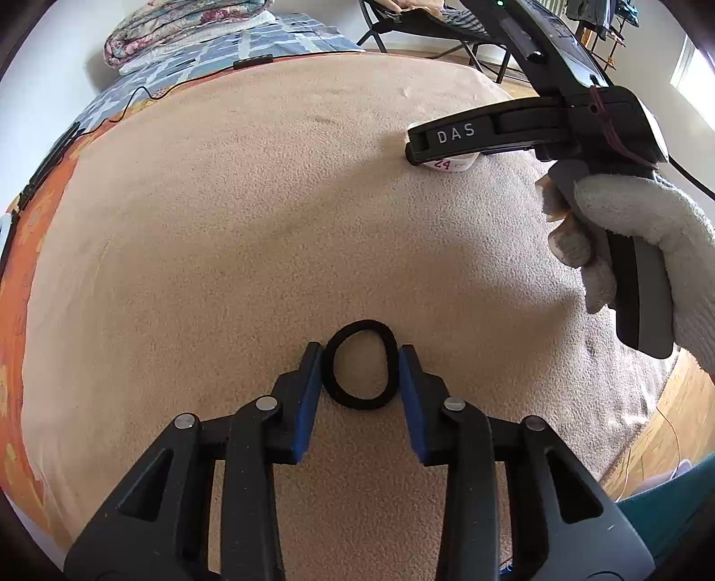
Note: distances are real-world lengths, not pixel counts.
The distance from the point at (x=332, y=221) to the point at (x=275, y=282) is 5.0 centimetres.
In this image, the depth of the point at (x=317, y=202) is roughly 16.4 centimetres.
The estimated depth of the point at (x=133, y=278) from the camera is 13.2 centimetres.
The straight-line distance between the point at (x=317, y=202) and the point at (x=210, y=237) is 7.0 centimetres.
The camera is separated from the point at (x=271, y=456) by 6.3 centimetres.
Going straight from the point at (x=271, y=456) to the point at (x=133, y=278) covers 14.6 centimetres.
The camera sees the point at (x=275, y=282) at a depth of 13.7 centimetres.
